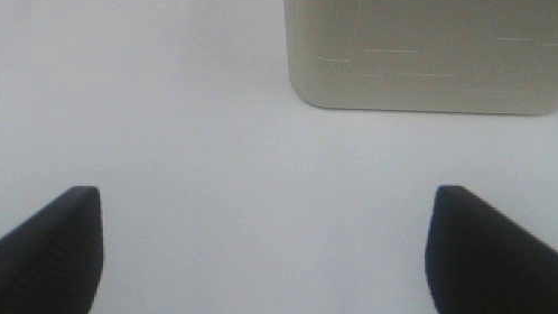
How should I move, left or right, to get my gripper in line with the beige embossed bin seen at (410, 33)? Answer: Right.
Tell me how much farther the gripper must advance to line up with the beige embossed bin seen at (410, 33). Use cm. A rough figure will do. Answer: 24 centimeters.
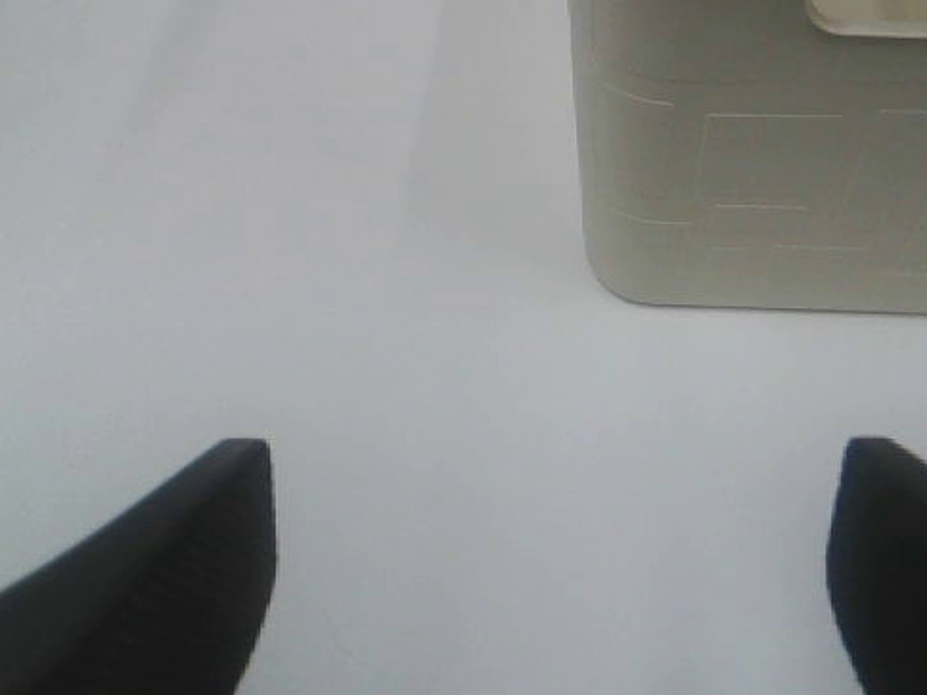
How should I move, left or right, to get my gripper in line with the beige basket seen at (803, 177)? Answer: Right.
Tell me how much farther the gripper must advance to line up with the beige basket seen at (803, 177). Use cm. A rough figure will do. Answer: 24 centimeters.
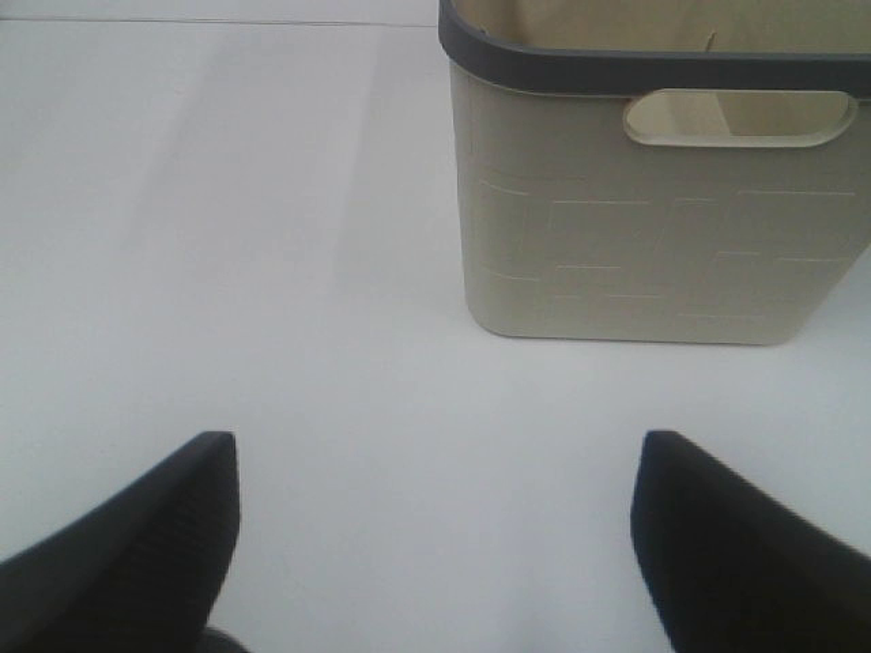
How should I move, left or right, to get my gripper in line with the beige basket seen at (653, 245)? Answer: Right.
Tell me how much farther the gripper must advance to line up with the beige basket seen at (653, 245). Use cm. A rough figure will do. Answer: 24 centimeters.
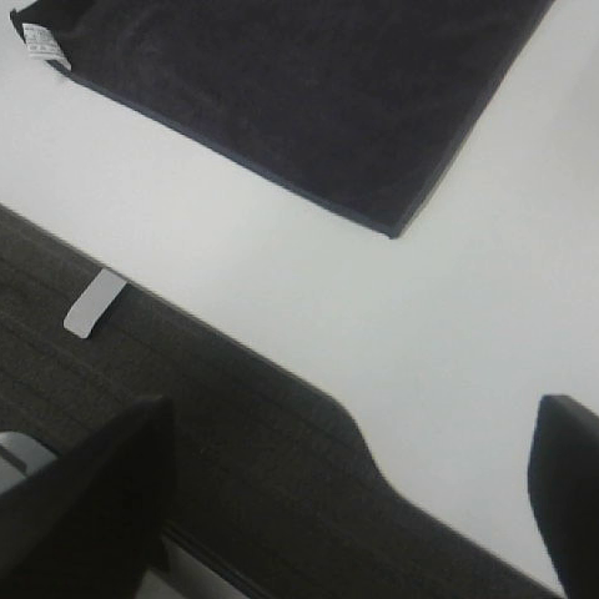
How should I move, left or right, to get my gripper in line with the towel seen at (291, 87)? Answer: Left.
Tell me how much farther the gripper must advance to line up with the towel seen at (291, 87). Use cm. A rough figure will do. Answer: 35 centimeters.
